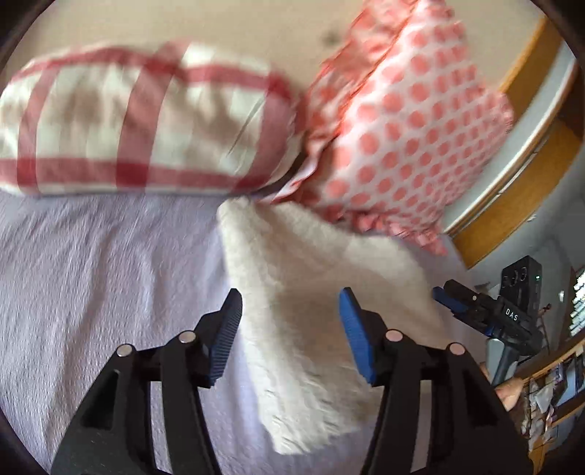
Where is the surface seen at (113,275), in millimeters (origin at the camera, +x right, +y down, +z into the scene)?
(-147, 30, 144)

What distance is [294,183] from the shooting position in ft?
0.83

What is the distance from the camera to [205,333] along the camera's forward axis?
7.9 centimetres

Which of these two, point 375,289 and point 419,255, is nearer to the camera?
point 375,289

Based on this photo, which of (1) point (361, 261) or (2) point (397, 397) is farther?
(1) point (361, 261)

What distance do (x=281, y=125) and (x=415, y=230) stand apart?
1.310ft

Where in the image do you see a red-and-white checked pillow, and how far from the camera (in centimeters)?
(139, 120), 13.5 centimeters

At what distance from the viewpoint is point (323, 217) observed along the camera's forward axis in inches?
12.22

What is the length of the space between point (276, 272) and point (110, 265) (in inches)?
5.70

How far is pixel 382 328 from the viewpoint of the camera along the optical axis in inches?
3.24

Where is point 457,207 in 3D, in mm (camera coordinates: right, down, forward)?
(585, -111, 629)

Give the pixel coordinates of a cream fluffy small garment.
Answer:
[310, 292]

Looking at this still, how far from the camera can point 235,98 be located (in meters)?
0.17

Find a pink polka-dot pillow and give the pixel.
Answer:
(410,120)

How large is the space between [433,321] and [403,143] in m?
0.22

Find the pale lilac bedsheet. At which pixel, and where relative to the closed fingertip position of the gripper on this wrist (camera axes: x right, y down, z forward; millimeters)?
[101, 273], offset (-157, -6, 7)

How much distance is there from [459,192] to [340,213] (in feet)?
0.99

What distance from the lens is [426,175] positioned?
0.31m

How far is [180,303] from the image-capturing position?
167 millimetres

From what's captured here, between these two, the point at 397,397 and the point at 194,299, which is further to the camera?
the point at 194,299

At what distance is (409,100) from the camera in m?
0.20
